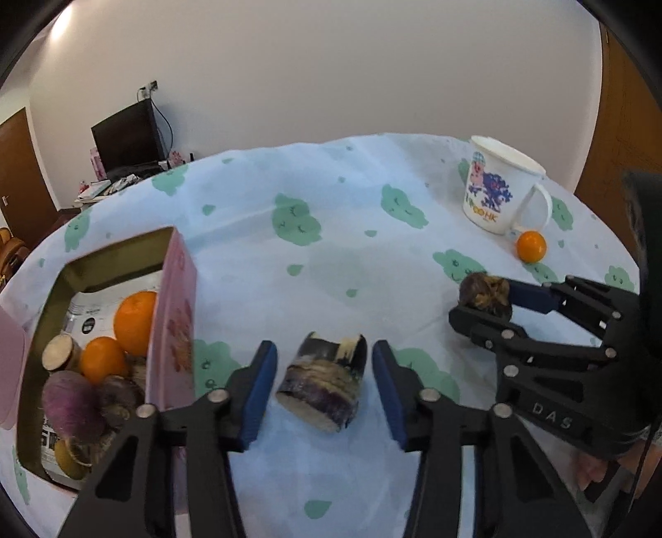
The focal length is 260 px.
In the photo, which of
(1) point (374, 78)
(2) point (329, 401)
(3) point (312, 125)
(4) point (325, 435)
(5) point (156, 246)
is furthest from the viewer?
(3) point (312, 125)

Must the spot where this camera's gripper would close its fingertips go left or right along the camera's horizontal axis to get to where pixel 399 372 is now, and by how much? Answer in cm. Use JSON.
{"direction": "right", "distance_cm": 2.9}

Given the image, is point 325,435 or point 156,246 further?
point 156,246

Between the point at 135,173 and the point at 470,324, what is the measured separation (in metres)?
1.919

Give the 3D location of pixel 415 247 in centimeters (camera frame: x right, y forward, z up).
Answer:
(8.6, 22.6, 3.4)

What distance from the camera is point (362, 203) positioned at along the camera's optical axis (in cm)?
26.8

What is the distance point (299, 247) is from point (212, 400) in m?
0.169

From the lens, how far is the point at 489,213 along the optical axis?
23.9 cm

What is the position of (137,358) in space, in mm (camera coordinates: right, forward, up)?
(-138, 143, -55)

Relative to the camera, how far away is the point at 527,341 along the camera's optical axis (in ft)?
0.296

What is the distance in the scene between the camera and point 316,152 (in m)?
0.260

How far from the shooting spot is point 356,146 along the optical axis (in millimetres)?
270

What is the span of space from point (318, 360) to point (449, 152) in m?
0.356

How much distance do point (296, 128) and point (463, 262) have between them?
119.4cm

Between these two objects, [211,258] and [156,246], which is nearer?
[156,246]

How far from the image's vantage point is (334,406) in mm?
97

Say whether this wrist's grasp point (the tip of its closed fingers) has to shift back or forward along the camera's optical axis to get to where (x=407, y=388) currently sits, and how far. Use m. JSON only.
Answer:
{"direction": "back", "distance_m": 0.050}

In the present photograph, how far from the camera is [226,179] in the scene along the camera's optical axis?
0.229 meters

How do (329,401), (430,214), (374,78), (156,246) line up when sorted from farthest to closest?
(374,78) > (430,214) > (156,246) > (329,401)

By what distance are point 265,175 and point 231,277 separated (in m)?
0.115

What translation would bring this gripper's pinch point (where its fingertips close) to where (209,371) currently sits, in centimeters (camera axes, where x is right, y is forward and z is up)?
(-7.4, 1.4, -2.2)

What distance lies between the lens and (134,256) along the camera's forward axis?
180 mm

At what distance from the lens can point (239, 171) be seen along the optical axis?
232 mm

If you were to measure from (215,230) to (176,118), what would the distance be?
1.515m

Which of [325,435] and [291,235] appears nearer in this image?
[325,435]

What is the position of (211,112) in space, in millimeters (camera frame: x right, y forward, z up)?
(-627, 1068, 949)

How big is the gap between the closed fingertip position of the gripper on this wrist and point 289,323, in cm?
4.7
